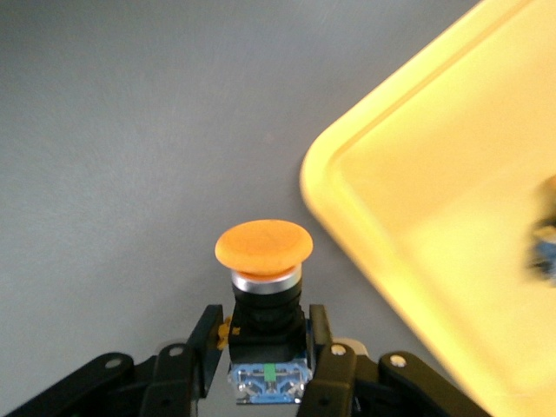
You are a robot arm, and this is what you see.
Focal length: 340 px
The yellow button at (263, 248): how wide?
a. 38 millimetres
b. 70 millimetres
a
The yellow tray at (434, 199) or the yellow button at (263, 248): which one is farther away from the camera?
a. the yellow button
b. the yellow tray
b
